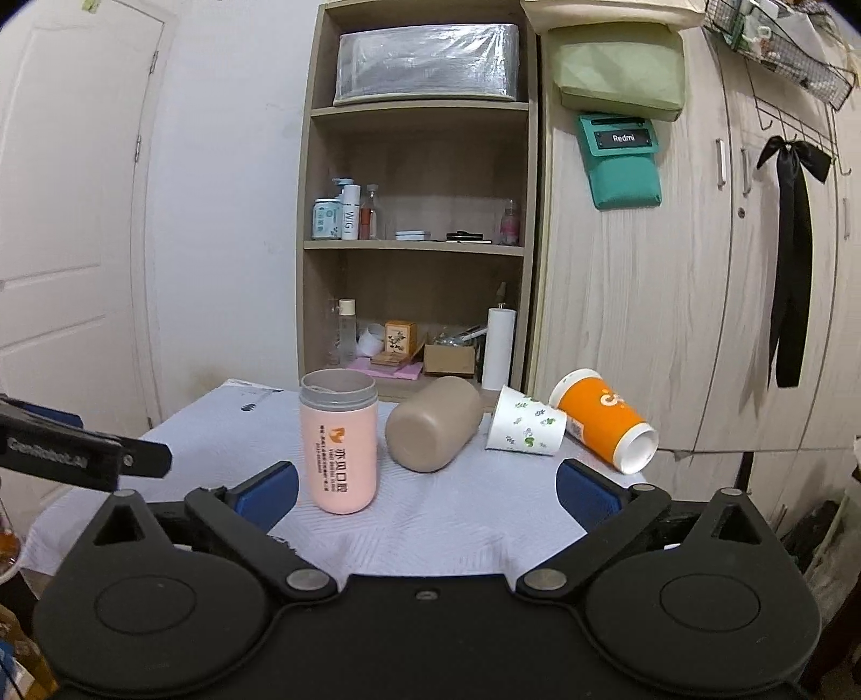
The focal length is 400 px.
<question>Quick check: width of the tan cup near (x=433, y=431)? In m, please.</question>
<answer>0.073m</answer>
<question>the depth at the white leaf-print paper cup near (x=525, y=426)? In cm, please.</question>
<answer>42.0cm</answer>
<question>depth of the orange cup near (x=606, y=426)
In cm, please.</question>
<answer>41.3cm</answer>
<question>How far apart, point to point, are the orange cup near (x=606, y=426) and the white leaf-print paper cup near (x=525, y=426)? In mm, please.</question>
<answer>94mm</answer>
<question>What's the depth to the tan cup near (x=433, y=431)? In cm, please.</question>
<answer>36.8cm</answer>
